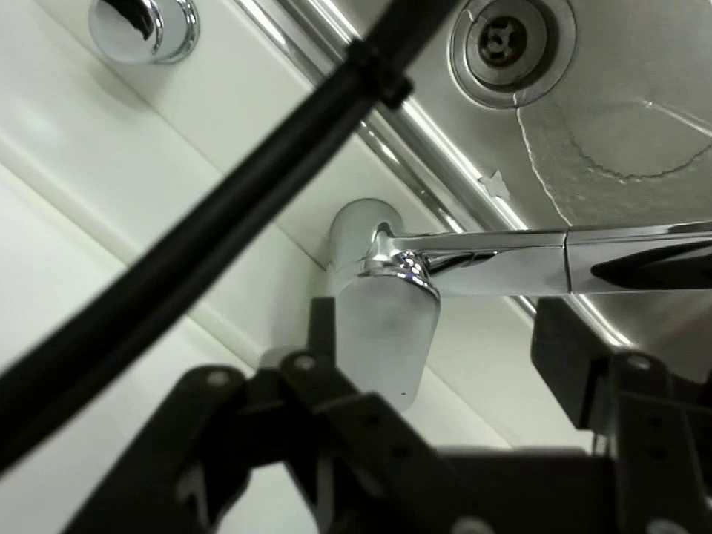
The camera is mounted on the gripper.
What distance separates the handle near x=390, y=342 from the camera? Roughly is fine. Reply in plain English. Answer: Close to 9 inches.
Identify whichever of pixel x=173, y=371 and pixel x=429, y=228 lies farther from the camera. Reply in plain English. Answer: The more distant is pixel x=429, y=228.
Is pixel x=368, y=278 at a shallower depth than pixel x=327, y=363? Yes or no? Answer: No.
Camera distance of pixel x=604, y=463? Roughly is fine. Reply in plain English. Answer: I'd say 4 inches.
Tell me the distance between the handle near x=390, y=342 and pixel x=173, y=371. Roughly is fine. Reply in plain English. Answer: Best guess: 4 inches.
